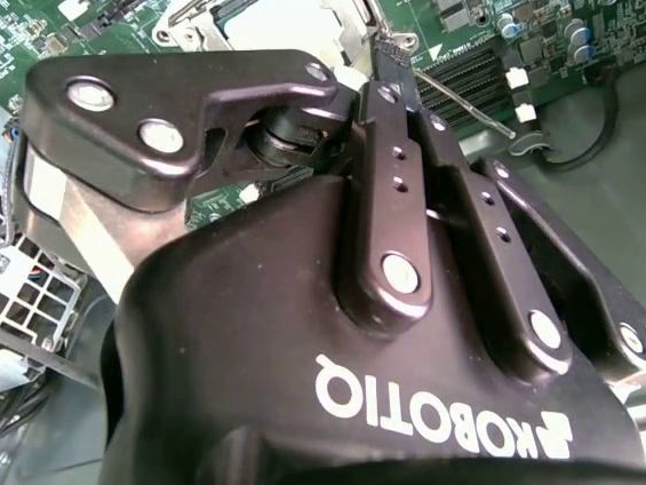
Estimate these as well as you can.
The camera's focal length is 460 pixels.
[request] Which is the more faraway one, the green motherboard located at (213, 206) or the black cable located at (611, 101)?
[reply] the green motherboard
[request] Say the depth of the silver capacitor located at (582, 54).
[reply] 19.9 cm
